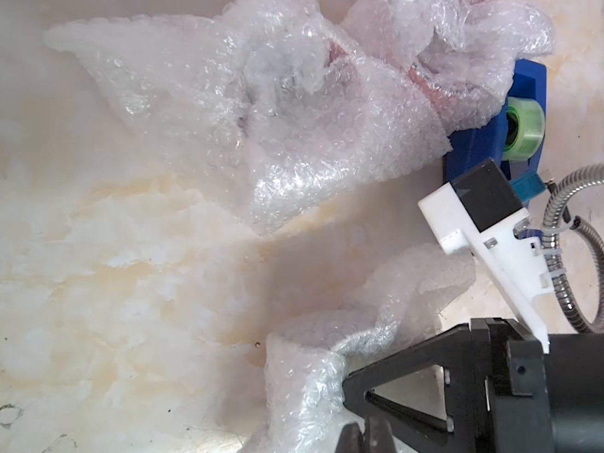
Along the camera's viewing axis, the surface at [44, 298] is 9.7 inches out.
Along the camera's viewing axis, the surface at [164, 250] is 10.4 inches out.
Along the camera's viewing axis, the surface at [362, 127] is 8.3 inches out.
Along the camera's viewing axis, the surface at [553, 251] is 6.3 inches out.
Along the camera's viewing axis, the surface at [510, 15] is 9.2 inches out.
